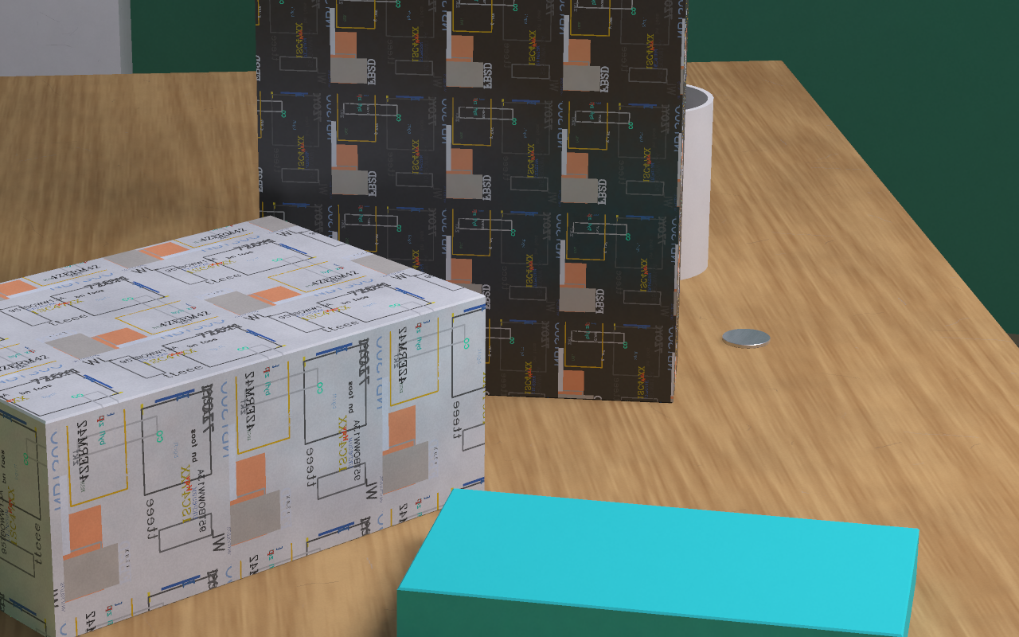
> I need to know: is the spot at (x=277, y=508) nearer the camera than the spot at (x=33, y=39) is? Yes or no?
yes
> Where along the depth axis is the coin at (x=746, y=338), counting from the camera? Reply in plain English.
Maybe 143 centimeters.
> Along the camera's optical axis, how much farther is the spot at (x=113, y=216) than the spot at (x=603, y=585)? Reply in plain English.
Just about 51 centimeters.
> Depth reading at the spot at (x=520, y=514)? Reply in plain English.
It's about 116 centimeters away.
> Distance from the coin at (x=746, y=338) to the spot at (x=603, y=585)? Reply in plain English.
About 35 centimeters, straight-line.
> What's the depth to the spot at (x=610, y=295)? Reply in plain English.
133 centimeters or so.
